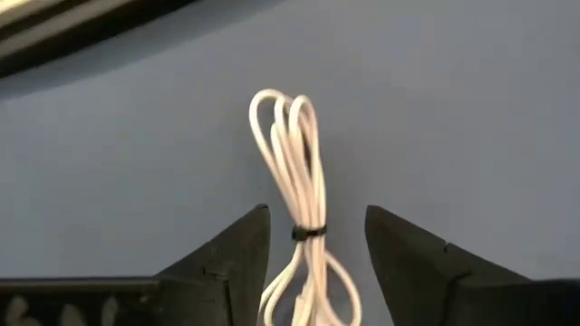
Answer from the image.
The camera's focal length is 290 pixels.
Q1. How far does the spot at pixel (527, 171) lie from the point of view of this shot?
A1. Approximately 18.7 cm.

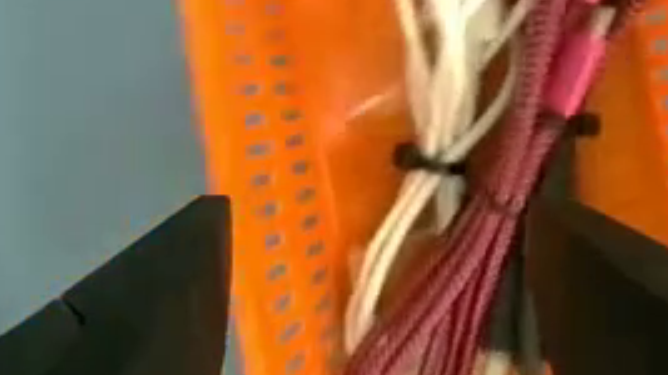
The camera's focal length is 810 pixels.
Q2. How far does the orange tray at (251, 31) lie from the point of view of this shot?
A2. Approximately 19.2 cm.

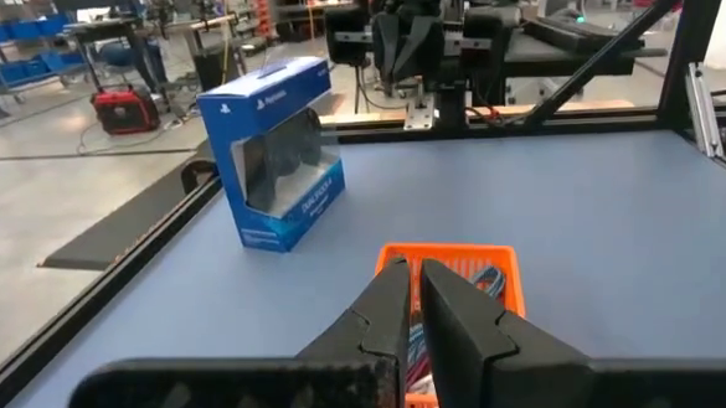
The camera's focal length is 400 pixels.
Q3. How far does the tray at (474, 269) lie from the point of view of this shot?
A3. Approximately 36.6 cm.

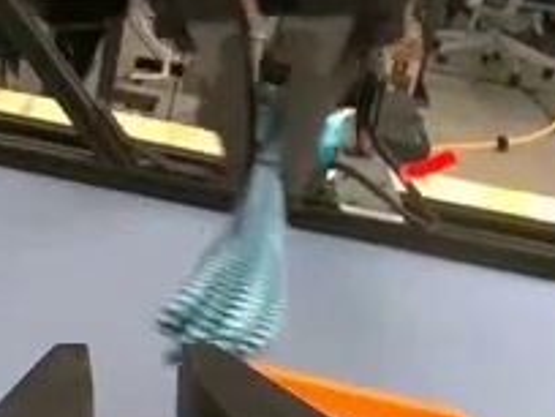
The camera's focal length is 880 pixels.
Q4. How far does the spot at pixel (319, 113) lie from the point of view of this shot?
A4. Approximately 26.6 cm.

